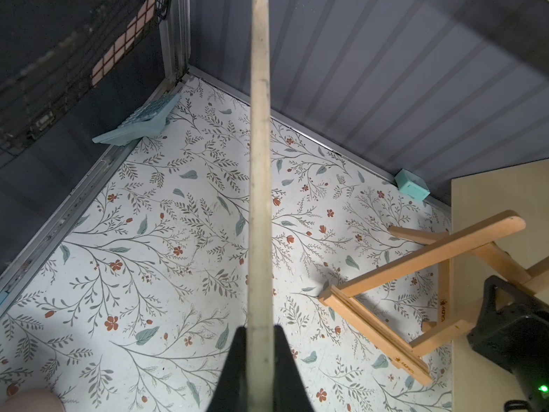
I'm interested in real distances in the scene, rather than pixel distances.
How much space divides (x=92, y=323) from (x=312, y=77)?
0.54 m

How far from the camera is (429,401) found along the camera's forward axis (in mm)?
424

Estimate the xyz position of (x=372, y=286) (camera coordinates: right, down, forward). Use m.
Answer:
(0.139, 0.108, 0.353)

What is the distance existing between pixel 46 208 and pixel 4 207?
0.07 m

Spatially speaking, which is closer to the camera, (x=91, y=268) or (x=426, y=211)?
(x=91, y=268)

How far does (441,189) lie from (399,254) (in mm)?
213

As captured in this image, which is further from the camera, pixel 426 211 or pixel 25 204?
pixel 426 211

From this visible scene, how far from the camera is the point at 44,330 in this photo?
0.29m

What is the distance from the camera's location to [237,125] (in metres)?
0.50

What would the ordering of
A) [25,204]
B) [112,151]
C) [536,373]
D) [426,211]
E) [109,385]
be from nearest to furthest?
[536,373], [109,385], [25,204], [112,151], [426,211]

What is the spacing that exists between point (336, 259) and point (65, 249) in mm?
451

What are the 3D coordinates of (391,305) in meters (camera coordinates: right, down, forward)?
(0.219, 0.176, 0.466)

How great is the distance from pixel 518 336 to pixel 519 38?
0.36m

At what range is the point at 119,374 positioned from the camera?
0.30 m

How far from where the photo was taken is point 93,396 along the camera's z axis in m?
0.29

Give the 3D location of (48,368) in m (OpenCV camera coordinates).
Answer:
(-0.290, 0.195, 0.280)

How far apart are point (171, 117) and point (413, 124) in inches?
19.18

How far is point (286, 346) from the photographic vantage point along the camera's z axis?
0.268 ft

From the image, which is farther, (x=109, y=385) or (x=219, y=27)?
(x=219, y=27)

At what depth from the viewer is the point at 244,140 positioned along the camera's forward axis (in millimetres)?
495

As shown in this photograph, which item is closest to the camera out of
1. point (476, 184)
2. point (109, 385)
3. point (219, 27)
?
point (109, 385)

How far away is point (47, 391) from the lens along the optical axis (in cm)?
26.9

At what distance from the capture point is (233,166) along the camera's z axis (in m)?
0.47
